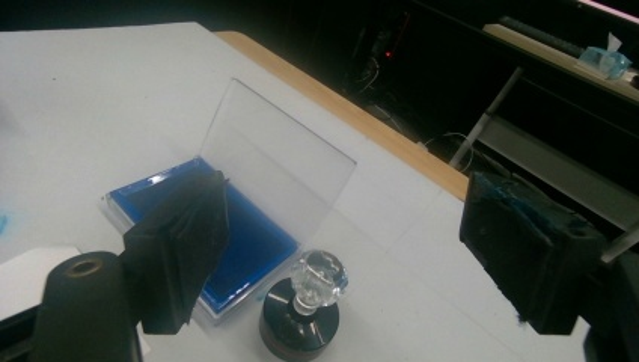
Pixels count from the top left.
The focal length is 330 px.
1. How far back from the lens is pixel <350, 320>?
Approx. 0.8 ft
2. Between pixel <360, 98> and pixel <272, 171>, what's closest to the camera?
Pixel <272, 171>
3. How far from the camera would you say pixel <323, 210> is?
Approx. 0.9 ft
